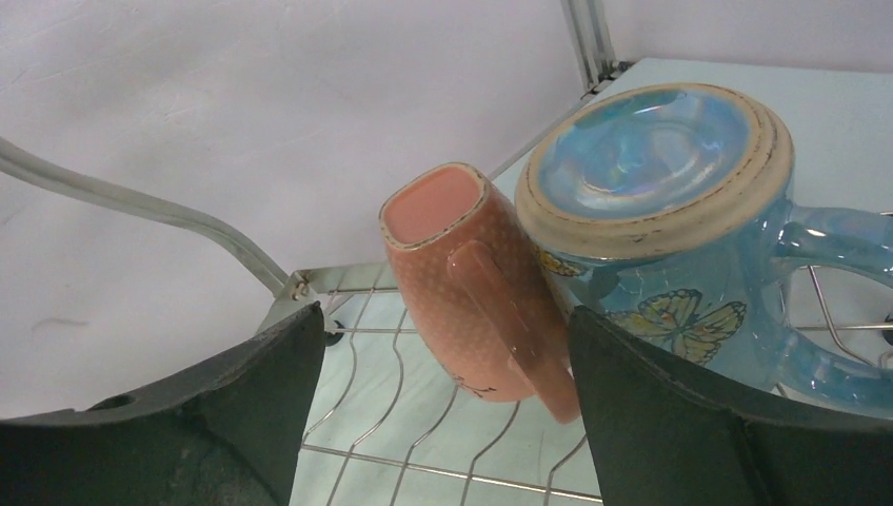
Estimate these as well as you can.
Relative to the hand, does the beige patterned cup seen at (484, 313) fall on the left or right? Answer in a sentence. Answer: To center on the beige patterned cup seen at (484, 313), the arm must translate right.
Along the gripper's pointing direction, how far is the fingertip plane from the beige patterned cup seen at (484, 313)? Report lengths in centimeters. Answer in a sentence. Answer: Along the tool axis, the beige patterned cup seen at (484, 313) sits beyond the tool tip by 1.2 cm.
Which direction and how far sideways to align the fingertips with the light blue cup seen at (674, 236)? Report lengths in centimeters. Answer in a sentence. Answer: I need to move sideways to line up with the light blue cup seen at (674, 236), and the move is 6.2 cm to the right.
